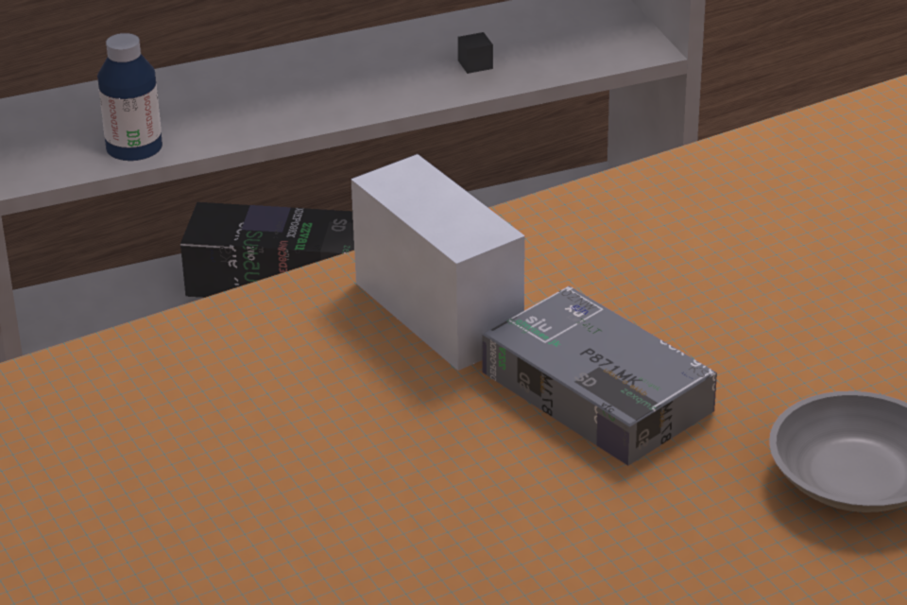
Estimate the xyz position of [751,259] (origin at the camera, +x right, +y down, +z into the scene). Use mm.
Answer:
(150, -22, 1152)

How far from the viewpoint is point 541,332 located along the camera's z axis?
3.491 ft

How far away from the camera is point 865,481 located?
100.4 cm

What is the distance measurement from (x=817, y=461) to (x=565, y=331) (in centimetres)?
13.2

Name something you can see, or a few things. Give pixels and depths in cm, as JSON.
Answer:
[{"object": "block", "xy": [436, 257], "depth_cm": 105.9}, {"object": "box", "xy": [599, 374], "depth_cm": 103.7}]

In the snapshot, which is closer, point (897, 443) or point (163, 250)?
point (897, 443)

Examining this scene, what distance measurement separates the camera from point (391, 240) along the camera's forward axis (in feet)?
3.580

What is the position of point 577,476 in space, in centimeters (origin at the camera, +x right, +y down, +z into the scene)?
(5.5, 7.7, 101.6)

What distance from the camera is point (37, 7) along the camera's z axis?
288.3 centimetres

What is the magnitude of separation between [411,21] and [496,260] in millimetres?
1313

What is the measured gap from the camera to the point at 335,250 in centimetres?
228.5

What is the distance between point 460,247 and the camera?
1.056 metres

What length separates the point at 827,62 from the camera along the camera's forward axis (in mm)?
2742

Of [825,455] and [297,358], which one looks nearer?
[825,455]

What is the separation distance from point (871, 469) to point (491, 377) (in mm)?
182

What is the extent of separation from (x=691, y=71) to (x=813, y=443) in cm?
129.2

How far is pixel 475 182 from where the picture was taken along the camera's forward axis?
2.535 meters

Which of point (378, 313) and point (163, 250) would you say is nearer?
point (378, 313)
